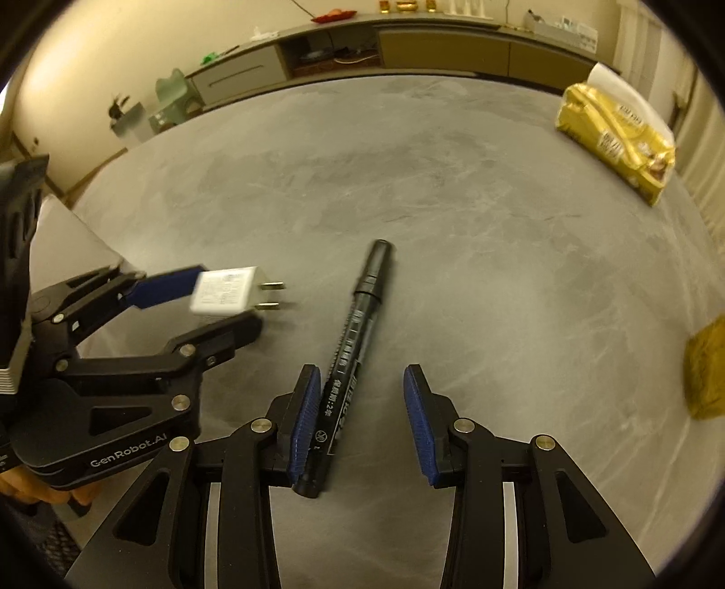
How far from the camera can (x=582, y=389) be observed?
10.7 centimetres

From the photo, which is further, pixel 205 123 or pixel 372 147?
pixel 205 123

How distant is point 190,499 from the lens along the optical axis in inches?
1.91

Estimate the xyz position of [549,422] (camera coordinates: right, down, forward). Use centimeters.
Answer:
(9.5, 6.1, 10.6)

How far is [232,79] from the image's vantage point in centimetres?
106.9

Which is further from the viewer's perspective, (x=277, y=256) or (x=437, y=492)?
(x=277, y=256)

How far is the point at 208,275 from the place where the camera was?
0.154 m

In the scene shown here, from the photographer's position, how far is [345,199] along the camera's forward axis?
0.624ft

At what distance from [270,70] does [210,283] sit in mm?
1517

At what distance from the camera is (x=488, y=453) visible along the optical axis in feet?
0.209

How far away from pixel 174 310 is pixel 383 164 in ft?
0.644

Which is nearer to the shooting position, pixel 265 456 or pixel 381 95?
pixel 265 456

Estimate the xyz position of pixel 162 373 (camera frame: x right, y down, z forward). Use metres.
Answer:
(-0.075, 0.028, 0.084)

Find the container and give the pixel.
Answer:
(68, 240)

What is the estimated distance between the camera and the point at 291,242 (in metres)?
0.182

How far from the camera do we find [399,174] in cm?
19.3

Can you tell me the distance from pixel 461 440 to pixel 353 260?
4.70 inches

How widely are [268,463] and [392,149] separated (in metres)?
0.230
